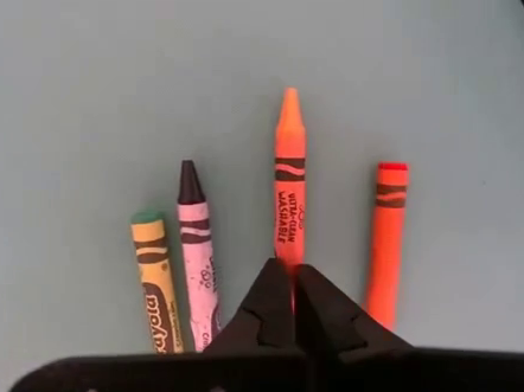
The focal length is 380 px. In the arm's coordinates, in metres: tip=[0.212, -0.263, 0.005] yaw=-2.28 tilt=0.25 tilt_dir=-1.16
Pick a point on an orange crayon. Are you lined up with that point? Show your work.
Orange crayon: at (288, 178)
Spot straight below the gripper: (292, 279)
Gap right in the image ≈ -0.004 m
Gap up in the image ≈ 0.029 m
Image right, in the arm's axes = (cos(yaw), sin(yaw)) = (cos(-2.28), sin(-2.28)) = (-0.651, -0.759)
Image up, in the arm's axes = (-sin(yaw), cos(yaw)) = (0.759, -0.651)
Move = gap right · image right + gap up · image up = -0.004 · (-0.651, -0.759) + 0.029 · (0.759, -0.651) = (0.025, -0.016) m
Target = tip + move = (0.212, -0.263) + (0.025, -0.016) = (0.237, -0.279) m
Length of the move = √(0.025² + (-0.016)²) = 0.030 m
Lined up (within 0.02 m)? 0.030 ≥ 0.02, so no
